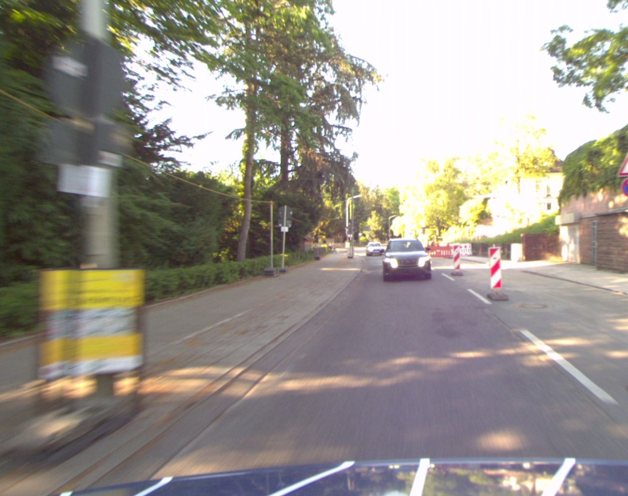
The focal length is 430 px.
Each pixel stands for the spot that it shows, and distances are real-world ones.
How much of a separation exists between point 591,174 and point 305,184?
18001 mm

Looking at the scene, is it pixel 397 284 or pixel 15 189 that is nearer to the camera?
pixel 15 189

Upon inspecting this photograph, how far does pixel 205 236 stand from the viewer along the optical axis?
15.4m

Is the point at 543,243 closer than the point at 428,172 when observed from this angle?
Yes

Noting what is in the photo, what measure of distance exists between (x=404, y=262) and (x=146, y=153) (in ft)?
33.3

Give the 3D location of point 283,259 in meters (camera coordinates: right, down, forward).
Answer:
(-1.13, 0.58, 22.23)

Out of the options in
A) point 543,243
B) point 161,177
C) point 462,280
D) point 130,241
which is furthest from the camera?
point 543,243

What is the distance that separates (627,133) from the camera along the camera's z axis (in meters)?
14.3

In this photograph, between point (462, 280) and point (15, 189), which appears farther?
point (462, 280)

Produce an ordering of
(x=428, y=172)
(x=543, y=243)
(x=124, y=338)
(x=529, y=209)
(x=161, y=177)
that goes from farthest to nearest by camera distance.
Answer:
(x=428, y=172) → (x=529, y=209) → (x=543, y=243) → (x=161, y=177) → (x=124, y=338)

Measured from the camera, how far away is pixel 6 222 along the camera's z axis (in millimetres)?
9695

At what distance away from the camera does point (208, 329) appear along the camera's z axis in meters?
8.51

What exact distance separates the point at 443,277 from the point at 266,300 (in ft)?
28.4

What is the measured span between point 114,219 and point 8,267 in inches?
73.5

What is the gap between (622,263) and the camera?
43.9ft

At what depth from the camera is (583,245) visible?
18.5 m

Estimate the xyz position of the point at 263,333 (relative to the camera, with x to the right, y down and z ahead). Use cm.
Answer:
(-75, 150, 801)

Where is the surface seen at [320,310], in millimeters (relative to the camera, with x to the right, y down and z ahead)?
(286, 1468, 10387)

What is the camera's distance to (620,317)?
7.33m

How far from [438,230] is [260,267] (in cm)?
4761

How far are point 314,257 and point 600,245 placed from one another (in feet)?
64.0

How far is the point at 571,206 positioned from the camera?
67.2ft

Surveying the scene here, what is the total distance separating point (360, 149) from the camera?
31.3 m
